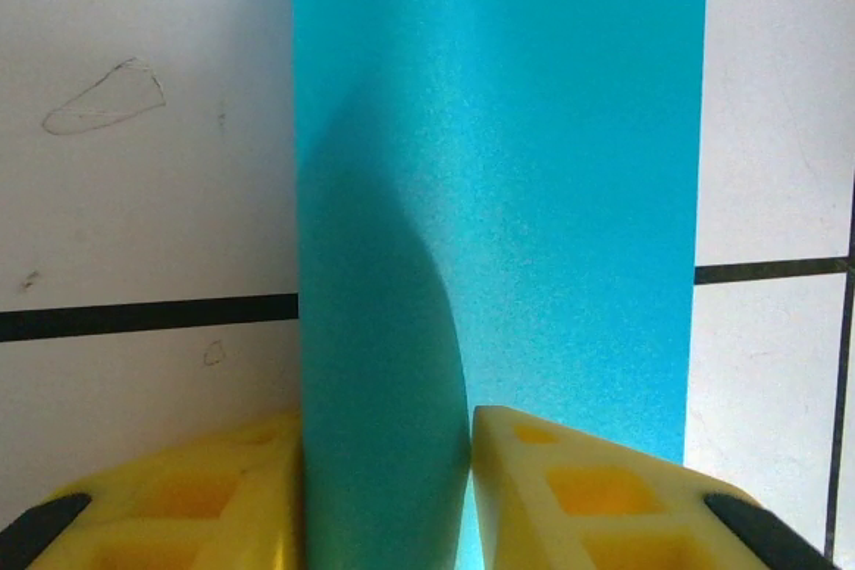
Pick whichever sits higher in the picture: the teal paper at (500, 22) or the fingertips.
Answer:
the teal paper at (500, 22)
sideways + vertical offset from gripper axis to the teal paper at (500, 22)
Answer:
right 18 mm, then up 59 mm
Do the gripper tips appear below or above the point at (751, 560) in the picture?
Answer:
above
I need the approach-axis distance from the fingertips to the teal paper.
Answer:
33 mm
